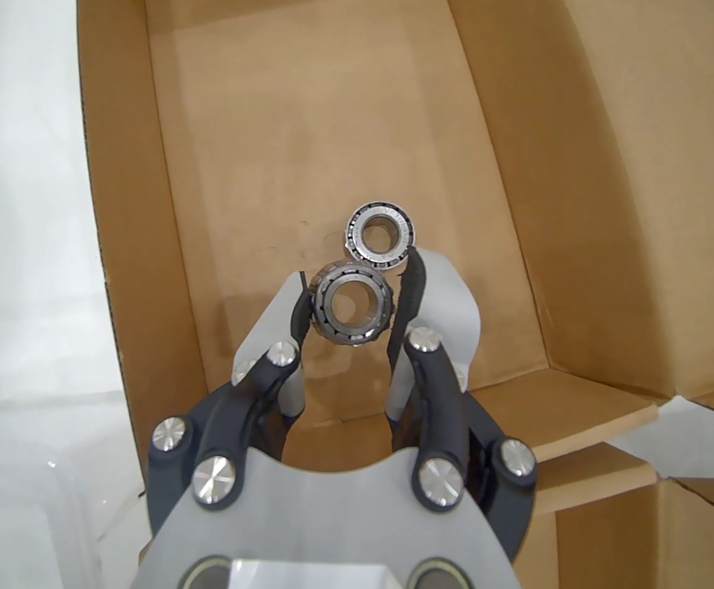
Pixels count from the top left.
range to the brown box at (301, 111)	170 millimeters
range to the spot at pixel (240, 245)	168 millimeters
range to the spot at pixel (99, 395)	167 millimeters
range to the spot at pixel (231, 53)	167 millimeters
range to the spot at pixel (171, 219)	161 millimeters
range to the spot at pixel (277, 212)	169 millimeters
